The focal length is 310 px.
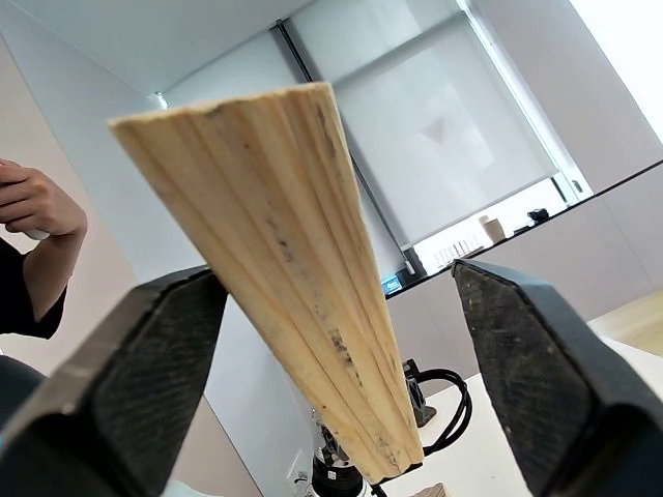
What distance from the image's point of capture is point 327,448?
0.350 meters

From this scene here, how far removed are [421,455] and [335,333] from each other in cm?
10.2

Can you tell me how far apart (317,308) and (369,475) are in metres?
0.105

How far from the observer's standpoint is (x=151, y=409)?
0.207ft

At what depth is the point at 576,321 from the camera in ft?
0.194

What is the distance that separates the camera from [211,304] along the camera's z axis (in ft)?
0.268

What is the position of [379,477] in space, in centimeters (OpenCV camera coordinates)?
(1.9, 10.3, 14.8)

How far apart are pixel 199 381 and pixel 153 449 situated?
0.055 ft

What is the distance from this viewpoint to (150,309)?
0.212 feet

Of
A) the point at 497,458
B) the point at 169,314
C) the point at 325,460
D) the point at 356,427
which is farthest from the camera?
the point at 497,458

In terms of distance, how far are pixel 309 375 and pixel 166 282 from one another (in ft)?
0.169

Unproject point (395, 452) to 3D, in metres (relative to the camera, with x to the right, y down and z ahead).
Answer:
(0.025, 0.086, 0.141)

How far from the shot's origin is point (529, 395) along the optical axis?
62 millimetres

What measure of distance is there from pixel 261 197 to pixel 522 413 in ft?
0.241

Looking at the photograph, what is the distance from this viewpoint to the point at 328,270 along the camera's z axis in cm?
8.7

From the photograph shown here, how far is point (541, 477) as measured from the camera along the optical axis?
0.059 meters

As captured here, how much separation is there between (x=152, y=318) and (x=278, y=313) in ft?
0.103

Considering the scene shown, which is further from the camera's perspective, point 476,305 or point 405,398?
point 405,398

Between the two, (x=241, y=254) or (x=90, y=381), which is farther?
(x=241, y=254)

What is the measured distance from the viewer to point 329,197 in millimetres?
79

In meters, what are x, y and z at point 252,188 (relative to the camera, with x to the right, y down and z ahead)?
(-0.020, -0.016, 0.073)

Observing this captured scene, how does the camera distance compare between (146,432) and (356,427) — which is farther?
(356,427)

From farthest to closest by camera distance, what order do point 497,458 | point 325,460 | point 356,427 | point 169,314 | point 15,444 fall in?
point 497,458 → point 325,460 → point 356,427 → point 169,314 → point 15,444
